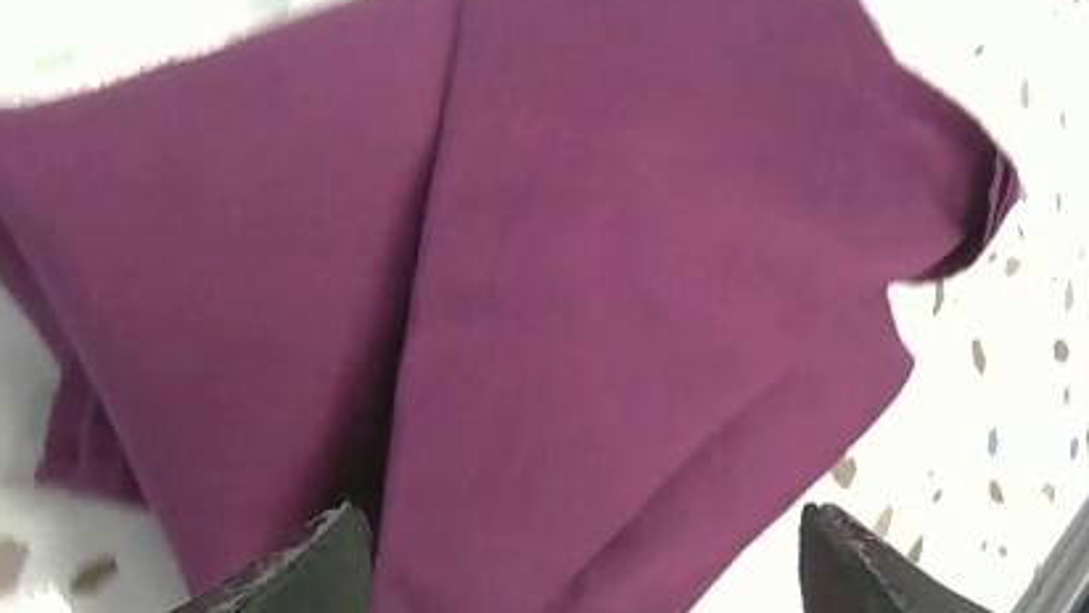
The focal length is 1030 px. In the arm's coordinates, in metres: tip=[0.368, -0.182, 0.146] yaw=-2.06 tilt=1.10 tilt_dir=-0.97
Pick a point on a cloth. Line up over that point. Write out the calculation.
Cloth: pixel (511, 249)
Where the gripper would land: (324, 490)
Offset right in the image ~ 0.041 m
Offset up in the image ~ 0.052 m
Image right, in the arm's axes = (cos(yaw), sin(yaw)) = (cos(-2.06), sin(-2.06)) = (-0.470, -0.883)
Image up, in the arm's axes = (-sin(yaw), cos(yaw)) = (0.883, -0.470)
Move = offset right * image right + offset up * image up = 0.041 * (-0.470, -0.883) + 0.052 * (0.883, -0.470) = (0.027, -0.061) m
New position = tip + move = (0.368, -0.182) + (0.027, -0.061) = (0.395, -0.243) m
Distance to move = sqrt(0.027**2 + (-0.061)**2) = 0.067 m
Lined up already (within 0.02 m)? 0.067 >= 0.02, so no
